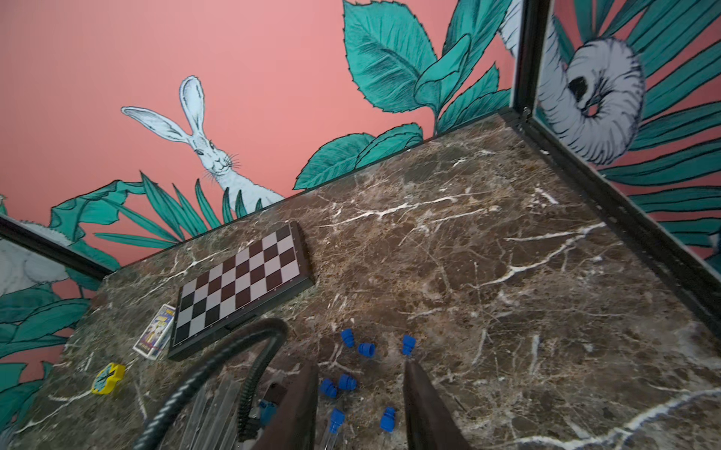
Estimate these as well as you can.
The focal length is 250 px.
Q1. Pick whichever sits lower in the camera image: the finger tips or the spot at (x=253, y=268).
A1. the finger tips

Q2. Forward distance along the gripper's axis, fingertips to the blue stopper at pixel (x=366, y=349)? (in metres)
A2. about 0.173 m

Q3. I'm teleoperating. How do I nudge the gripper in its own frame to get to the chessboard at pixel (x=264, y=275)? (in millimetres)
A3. 173 mm left, 187 mm down and 316 mm forward

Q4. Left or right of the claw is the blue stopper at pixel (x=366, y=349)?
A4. right

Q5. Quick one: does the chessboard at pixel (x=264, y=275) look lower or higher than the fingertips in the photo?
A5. higher

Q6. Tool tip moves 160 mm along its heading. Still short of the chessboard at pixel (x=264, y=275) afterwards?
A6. yes

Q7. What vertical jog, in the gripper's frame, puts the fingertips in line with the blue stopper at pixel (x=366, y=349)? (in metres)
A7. 0.193 m down

